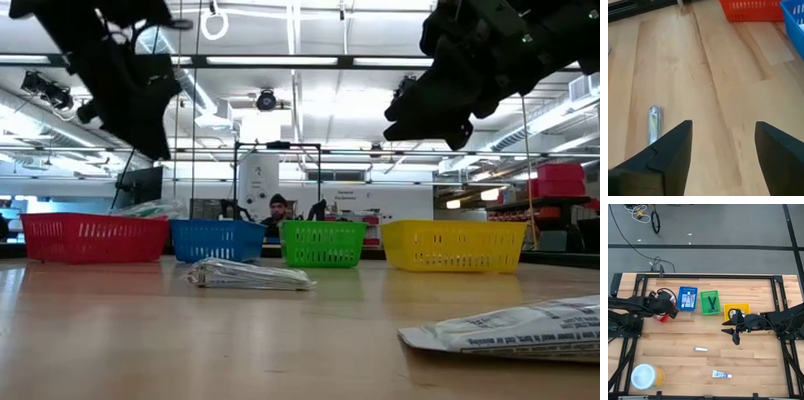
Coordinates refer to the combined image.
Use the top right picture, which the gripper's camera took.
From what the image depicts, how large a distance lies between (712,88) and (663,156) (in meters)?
0.257

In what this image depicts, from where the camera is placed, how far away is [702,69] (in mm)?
354

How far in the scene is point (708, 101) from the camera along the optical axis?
0.308 metres

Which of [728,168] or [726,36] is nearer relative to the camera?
[728,168]

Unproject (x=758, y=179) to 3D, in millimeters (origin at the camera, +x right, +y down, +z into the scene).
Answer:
(56, 87, 225)

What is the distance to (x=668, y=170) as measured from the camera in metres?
0.065

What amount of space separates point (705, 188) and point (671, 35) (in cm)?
32.2

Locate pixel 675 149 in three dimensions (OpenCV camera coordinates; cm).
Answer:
(-1.1, 1.8, 7.4)

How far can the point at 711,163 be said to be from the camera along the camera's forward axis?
247 millimetres

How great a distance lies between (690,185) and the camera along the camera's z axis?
0.236 m

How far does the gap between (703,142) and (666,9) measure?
39.6cm

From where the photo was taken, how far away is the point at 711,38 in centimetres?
40.6

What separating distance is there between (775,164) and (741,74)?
258mm

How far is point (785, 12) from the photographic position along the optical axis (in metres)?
0.319

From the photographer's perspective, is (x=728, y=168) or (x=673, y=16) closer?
(x=728, y=168)

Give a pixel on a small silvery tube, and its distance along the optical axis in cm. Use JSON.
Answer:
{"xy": [653, 120], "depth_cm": 29.7}

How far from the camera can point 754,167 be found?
0.768ft
